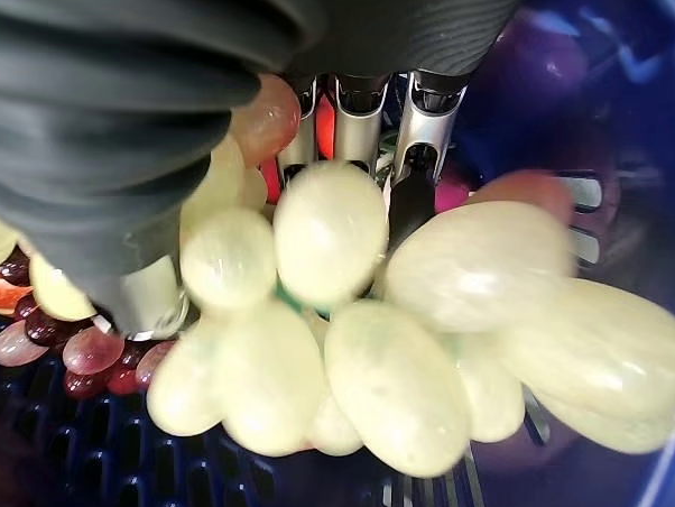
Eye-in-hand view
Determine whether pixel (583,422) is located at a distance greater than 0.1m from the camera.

no

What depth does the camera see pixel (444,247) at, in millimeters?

It's 70mm away.

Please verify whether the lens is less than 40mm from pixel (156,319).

no

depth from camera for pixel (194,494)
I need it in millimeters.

It's roughly 209mm from the lens.

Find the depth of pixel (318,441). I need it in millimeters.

Depth: 82mm.

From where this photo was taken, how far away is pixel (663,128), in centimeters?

I'd estimate 9.0cm.

